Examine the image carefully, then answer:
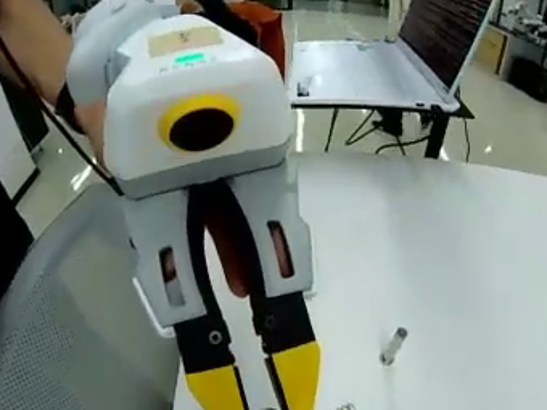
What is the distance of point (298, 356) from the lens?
0.419 feet

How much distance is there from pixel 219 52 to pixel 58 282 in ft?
0.850

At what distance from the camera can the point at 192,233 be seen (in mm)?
150

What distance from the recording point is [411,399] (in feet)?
0.916

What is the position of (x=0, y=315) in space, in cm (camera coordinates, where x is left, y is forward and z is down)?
(21.7, 19.5, 7.4)

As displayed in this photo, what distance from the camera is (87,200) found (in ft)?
0.966

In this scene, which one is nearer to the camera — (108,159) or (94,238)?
(108,159)

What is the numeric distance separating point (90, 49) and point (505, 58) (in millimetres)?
5150

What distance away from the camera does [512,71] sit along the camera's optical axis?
11.757 ft

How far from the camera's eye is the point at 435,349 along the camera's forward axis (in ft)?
1.051

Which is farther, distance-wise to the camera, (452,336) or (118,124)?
(452,336)

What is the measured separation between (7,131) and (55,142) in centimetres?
74.8

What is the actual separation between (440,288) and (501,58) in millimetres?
4894

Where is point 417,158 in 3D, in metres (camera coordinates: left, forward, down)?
(-0.273, 0.611, -0.099)

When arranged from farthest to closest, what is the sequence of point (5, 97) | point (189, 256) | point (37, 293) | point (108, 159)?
point (5, 97) > point (37, 293) > point (189, 256) > point (108, 159)

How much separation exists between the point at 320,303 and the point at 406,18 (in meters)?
0.642

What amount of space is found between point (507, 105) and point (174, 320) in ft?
13.256

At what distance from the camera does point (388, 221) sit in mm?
477

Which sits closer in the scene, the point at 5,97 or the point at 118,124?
the point at 118,124

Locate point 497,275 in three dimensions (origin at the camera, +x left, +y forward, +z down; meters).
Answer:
(-0.316, 0.396, 0.082)

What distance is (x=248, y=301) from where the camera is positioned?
0.377m

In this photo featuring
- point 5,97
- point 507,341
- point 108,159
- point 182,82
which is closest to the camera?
point 182,82

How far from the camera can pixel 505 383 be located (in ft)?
0.915
